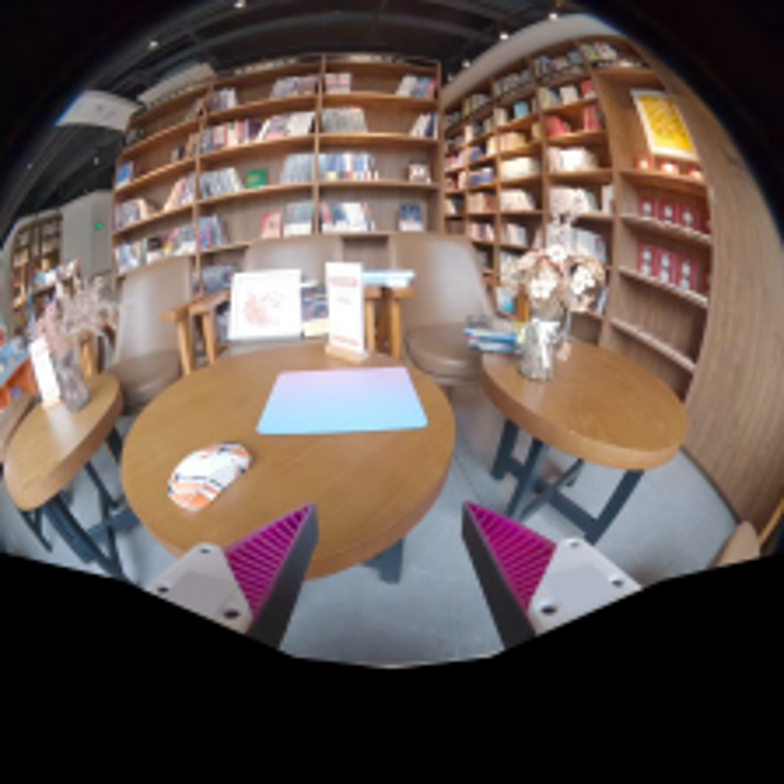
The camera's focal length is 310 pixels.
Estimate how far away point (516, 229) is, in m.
2.502
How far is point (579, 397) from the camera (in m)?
0.550
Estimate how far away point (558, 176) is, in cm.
163.9
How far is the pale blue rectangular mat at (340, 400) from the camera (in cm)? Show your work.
True size ≈ 26.3 cm
Edge pixels: (267, 400), (418, 400)
Size in the image = 418 - 267 = 151 px
Distance from the camera = focal length · true size / size in the image = 310 · 26.3 / 151 = 54.0 cm
